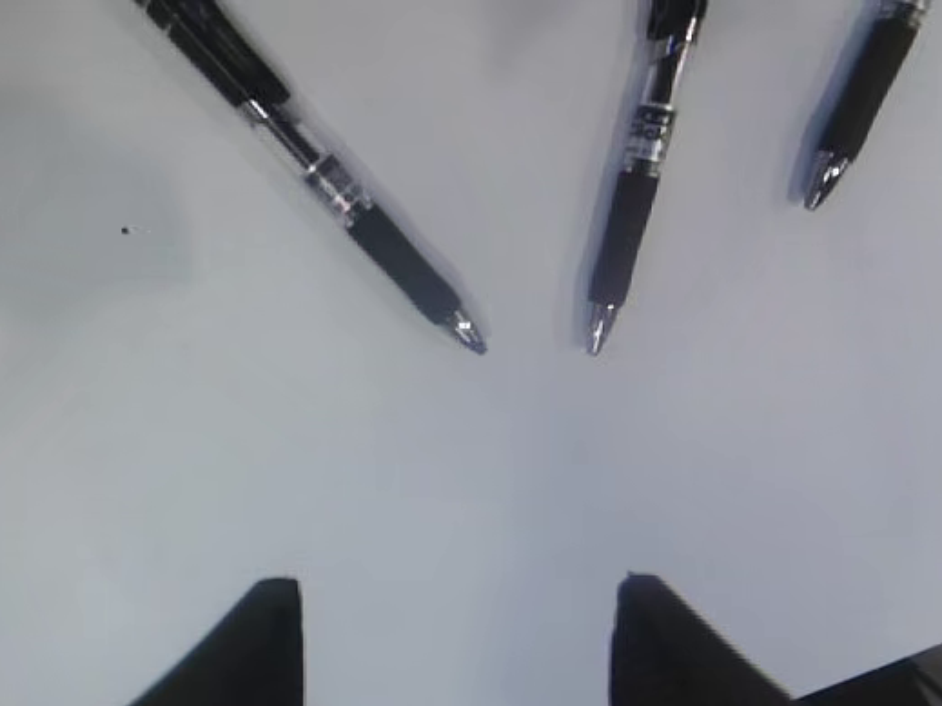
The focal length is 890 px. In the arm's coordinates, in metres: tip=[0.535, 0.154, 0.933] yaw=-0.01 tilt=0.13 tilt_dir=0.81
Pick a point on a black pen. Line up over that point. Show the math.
Black pen: at (213, 31)
Where the gripper would land: (408, 368)
Gap right in the image ≈ -0.051 m
Gap up in the image ≈ 0.092 m
Image right, in the arm's axes = (cos(yaw), sin(yaw)) = (cos(-0.01), sin(-0.01)) = (1.000, -0.010)
Image up, in the arm's axes = (-sin(yaw), cos(yaw)) = (0.010, 1.000)
Move = gap right · image right + gap up · image up = -0.051 · (1.000, -0.010) + 0.092 · (0.010, 1.000) = (-0.050, 0.093) m
Target = tip + move = (0.535, 0.154) + (-0.050, 0.093) = (0.485, 0.247) m
Length of the move = √((-0.050)² + 0.093²) = 0.106 m
Lined up before moving (within 0.02 m)? 0.106 ≥ 0.02, so no
